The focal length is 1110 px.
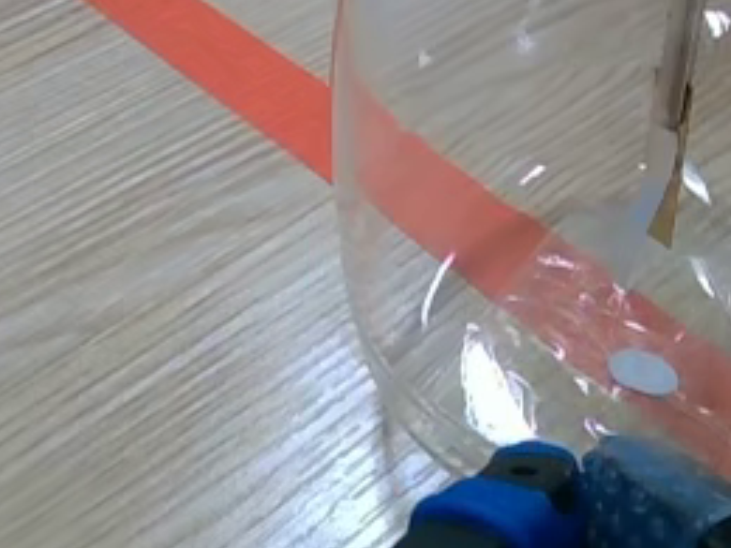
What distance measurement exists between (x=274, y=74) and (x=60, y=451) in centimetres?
10.5

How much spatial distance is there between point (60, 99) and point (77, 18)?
0.107 feet

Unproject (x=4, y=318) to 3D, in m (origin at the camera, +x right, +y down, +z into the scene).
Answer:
(-0.065, 0.009, 0.209)

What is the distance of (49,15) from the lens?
282 mm

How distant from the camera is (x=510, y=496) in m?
0.134

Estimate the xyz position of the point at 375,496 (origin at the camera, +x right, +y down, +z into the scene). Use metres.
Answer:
(0.002, 0.035, 0.171)

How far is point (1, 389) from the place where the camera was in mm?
196

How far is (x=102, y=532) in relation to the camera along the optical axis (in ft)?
0.565

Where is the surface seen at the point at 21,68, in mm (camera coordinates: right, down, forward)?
(-76, -45, 266)

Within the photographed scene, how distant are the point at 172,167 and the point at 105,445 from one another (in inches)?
2.78

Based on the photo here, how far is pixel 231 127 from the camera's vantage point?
0.795 feet

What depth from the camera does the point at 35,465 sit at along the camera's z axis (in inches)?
7.22

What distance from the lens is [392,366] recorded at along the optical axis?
0.196 meters

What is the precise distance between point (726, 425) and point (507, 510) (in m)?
0.088

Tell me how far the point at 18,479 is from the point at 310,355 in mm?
52

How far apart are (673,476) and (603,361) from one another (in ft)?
0.279

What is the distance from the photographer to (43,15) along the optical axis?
0.282 meters

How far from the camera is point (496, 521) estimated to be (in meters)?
0.128
